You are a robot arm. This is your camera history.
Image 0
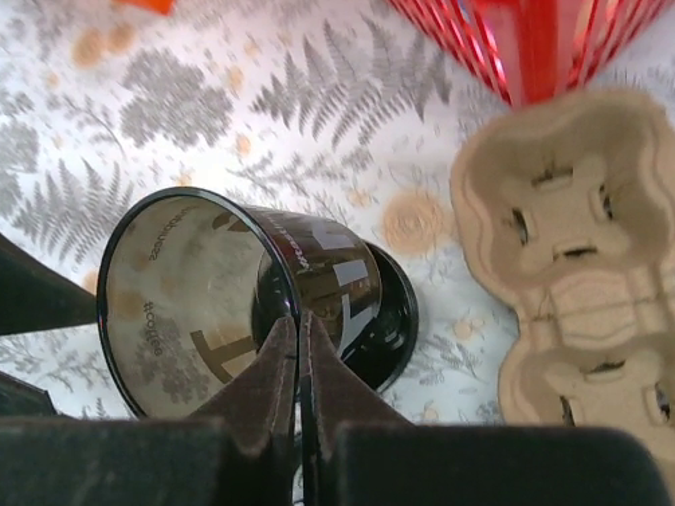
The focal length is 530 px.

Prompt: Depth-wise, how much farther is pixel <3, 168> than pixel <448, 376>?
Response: 7 inches

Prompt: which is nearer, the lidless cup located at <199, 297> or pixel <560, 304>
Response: The lidless cup located at <199, 297>

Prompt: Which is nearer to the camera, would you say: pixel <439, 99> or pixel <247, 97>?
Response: Pixel <439, 99>

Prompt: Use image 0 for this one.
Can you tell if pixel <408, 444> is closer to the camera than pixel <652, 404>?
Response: Yes

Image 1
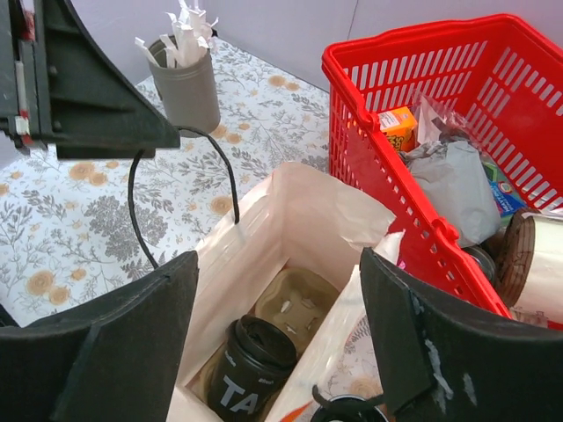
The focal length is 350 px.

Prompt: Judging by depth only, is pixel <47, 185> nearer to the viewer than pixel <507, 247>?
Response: No

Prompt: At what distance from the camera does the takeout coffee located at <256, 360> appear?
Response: 14 inches

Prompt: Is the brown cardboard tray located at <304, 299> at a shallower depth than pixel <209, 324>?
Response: No

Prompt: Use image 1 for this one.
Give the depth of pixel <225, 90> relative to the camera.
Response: 30 inches

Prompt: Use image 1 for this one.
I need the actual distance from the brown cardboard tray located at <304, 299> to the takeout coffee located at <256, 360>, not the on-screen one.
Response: 6 inches

